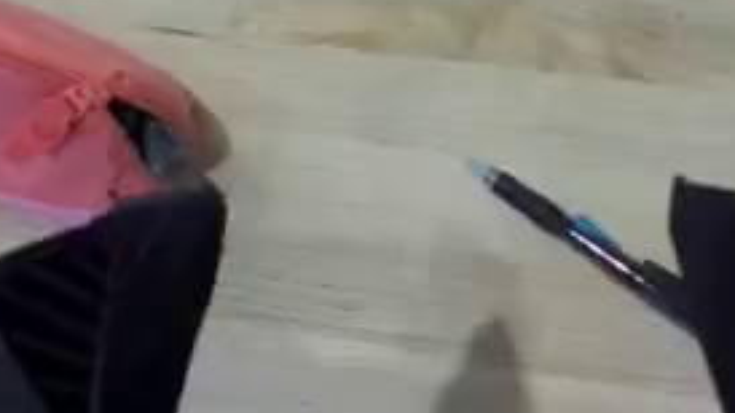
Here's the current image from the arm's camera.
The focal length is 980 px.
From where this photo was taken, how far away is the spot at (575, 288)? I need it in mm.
422 millimetres.
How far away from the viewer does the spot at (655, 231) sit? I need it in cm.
42.1 centimetres.
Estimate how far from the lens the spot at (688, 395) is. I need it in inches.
15.8 inches.
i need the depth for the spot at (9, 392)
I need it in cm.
12.5 centimetres.
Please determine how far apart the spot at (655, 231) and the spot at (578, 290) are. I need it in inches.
1.7 inches.
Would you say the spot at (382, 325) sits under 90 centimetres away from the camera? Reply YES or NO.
YES.
